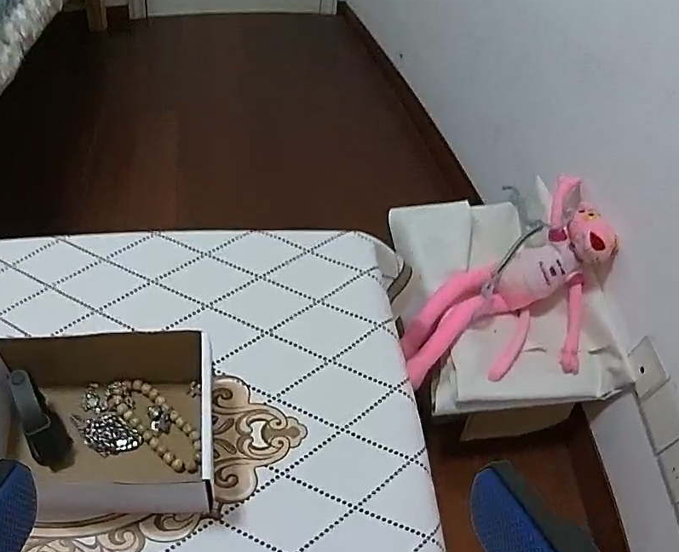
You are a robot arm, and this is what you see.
Judging by depth only, is the point at [496, 83] nearer to the viewer than the pink plush toy at [521, 281]? True or false? false
how far apart the point at [85, 415] and the pink plush toy at [521, 281]
Report lengths in cm. Leave out the unit. 70.5
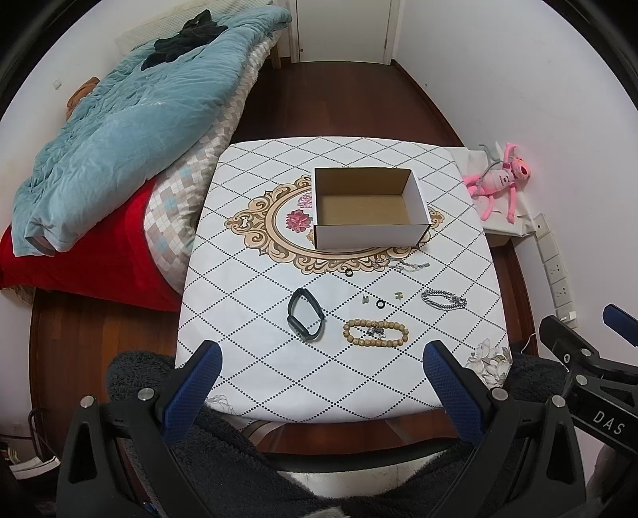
Judging by depth only, is the point at [170, 403] nearer to the viewer than the point at [340, 420]? True or false? true
how far apart the point at [394, 266] and the tabletop at [247, 319]
Report lengths in cm. Leave out the unit. 24.6
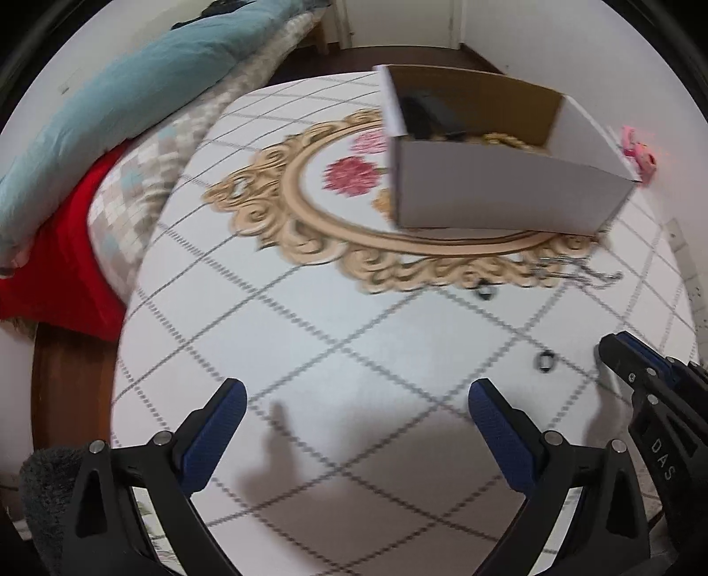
Judging by depth only, is the point at [420, 171] nearer to the viewer than the point at [182, 252]? True or false? true
how far apart the point at [182, 252] and the point at [448, 375]
Report lengths in cm. Leave out the unit. 21.1
